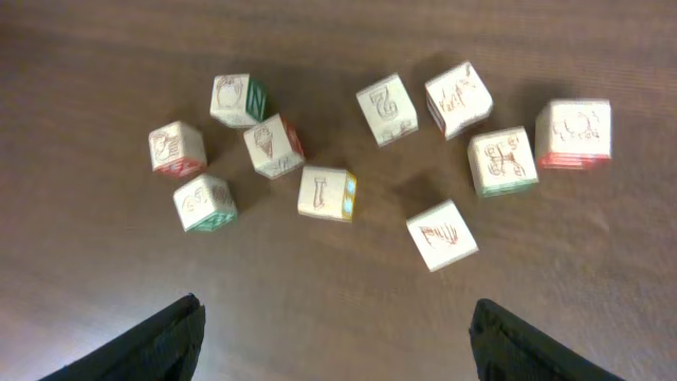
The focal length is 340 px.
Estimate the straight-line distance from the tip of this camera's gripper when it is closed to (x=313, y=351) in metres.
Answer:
0.17

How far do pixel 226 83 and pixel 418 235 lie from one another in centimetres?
18.1

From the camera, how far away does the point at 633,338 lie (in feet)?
0.63

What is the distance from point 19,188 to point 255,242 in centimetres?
27.7

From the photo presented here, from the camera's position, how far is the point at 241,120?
0.894 ft

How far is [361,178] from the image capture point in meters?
0.25

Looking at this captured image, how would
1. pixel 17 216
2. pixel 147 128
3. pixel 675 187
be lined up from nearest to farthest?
pixel 675 187, pixel 147 128, pixel 17 216

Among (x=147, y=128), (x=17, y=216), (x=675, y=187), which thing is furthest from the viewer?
(x=17, y=216)

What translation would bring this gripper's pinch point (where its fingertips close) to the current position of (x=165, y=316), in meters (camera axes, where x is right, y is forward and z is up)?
(-0.039, -0.017, 0.006)

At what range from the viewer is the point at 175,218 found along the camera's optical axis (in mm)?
291

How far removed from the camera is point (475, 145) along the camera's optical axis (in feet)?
0.67

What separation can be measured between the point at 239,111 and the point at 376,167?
0.361 ft

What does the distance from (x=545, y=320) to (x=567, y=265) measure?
0.118 feet

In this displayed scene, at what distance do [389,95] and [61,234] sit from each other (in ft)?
1.07

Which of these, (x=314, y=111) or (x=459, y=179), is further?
(x=314, y=111)

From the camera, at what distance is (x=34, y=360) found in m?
0.30

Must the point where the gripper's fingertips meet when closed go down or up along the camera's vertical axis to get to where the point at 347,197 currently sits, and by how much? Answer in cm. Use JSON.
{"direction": "up", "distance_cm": 2.9}

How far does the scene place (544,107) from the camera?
22.7cm

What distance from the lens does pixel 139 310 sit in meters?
0.28

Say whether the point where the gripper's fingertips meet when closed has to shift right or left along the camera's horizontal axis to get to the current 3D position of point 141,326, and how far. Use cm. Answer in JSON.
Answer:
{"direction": "left", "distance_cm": 4.1}

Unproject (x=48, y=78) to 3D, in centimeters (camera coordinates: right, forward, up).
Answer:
(-31.0, 36.6, 11.9)

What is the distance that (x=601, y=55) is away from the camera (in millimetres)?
223

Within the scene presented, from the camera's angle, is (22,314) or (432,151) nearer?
(432,151)

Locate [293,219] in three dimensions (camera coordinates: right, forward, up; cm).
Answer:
(-3.2, 26.1, -2.3)

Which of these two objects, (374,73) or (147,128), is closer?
(374,73)

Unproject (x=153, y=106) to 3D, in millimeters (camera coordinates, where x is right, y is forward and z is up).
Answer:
(-169, 319, 77)

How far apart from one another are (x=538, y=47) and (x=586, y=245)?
135 mm
